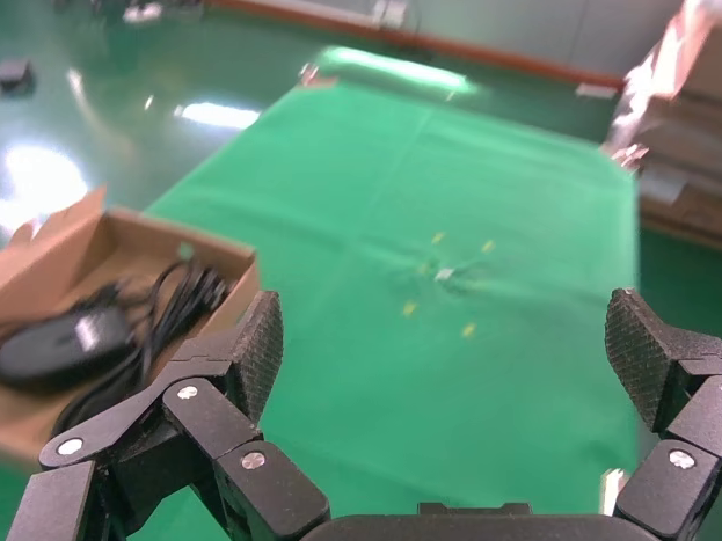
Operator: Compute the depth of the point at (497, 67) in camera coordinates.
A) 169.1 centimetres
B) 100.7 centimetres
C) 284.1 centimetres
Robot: C) 284.1 centimetres
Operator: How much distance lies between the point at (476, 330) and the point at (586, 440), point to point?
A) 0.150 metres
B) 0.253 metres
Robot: A) 0.150 metres
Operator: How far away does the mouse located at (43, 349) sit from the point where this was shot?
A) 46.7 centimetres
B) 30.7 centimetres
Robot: A) 46.7 centimetres
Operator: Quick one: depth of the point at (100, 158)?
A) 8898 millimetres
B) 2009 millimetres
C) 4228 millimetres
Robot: B) 2009 millimetres
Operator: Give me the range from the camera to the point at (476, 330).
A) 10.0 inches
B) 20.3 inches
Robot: B) 20.3 inches
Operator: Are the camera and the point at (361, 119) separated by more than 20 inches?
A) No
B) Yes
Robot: B) Yes
